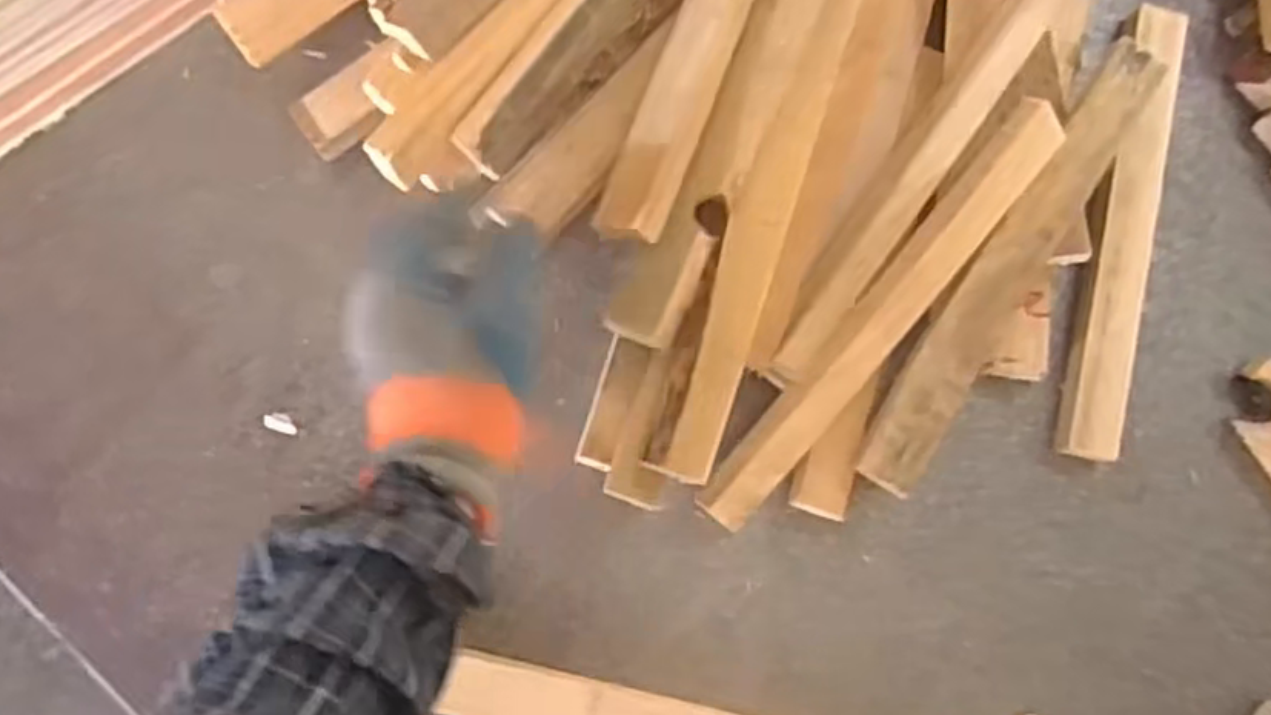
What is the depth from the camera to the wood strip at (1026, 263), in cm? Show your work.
Edges: (1138, 49), (873, 485)
Physical span across the view ≈ 28.6 cm
Span in pixels = √((1138 − 873)² + (485 − 49)²) = 510 px
Focal length ≈ 1030 px
Depth = focal length × physical span ÷ span in pixels = 1030 × 28.6 ÷ 510 = 57.8 cm
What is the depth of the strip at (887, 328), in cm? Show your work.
Edges: (1053, 109), (715, 522)
Physical span across the view ≈ 29.5 cm
Span in pixels = √((1053 − 715)² + (522 − 109)²) = 534 px
Depth = focal length × physical span ÷ span in pixels = 1030 × 29.5 ÷ 534 = 56.9 cm
